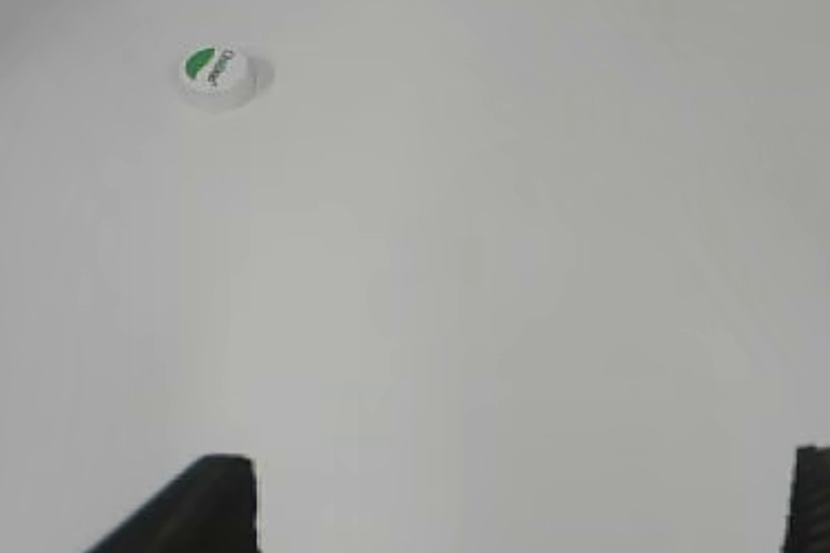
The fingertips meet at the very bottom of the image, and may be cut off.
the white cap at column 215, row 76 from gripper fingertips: 13.9 inches
